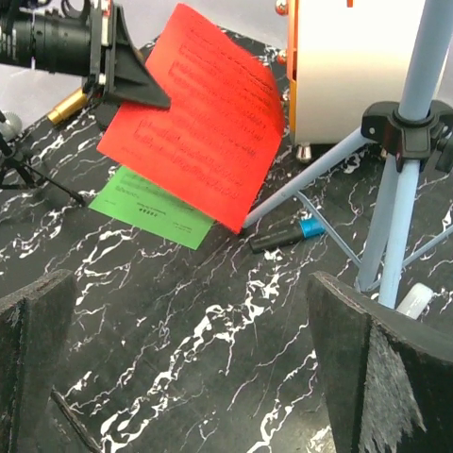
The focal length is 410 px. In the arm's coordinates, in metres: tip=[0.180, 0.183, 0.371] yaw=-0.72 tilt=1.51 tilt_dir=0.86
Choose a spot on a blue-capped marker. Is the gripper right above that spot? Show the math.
Blue-capped marker: at (308, 228)
Spot straight below the gripper: (264, 443)
Gap right in the picture ≈ 0.086 m
Gap up in the picture ≈ 0.257 m
Picture right, in the arm's axes = (cos(yaw), sin(yaw)) = (cos(-0.72), sin(-0.72)) = (0.752, -0.659)
Picture up, in the arm's axes = (-sin(yaw), cos(yaw)) = (0.659, 0.752)
Move = gap right × picture right + gap up × picture up = 0.086 × (0.752, -0.659) + 0.257 × (0.659, 0.752) = (0.234, 0.137) m
Target = tip + move = (0.180, 0.183) + (0.234, 0.137) = (0.414, 0.320) m
Distance to move = √(0.234² + 0.137²) = 0.271 m
Lined up (within 0.02 m)? 0.271 ≥ 0.02, so no
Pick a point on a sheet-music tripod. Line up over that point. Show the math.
Sheet-music tripod: at (416, 126)
Spot straight below the gripper: (264, 443)
Gap right in the picture ≈ 0.137 m
Gap up in the picture ≈ 0.141 m
Picture right, in the arm's axes = (cos(yaw), sin(yaw)) = (cos(-0.72), sin(-0.72)) = (0.752, -0.659)
Picture up, in the arm's axes = (-sin(yaw), cos(yaw)) = (0.659, 0.752)
Move = gap right × picture right + gap up × picture up = 0.137 × (0.752, -0.659) + 0.141 × (0.659, 0.752) = (0.196, 0.016) m
Target = tip + move = (0.180, 0.183) + (0.196, 0.016) = (0.376, 0.199) m
Distance to move = √(0.196² + 0.016²) = 0.197 m
Lined up already (within 0.02 m)? 0.197 ≥ 0.02, so no
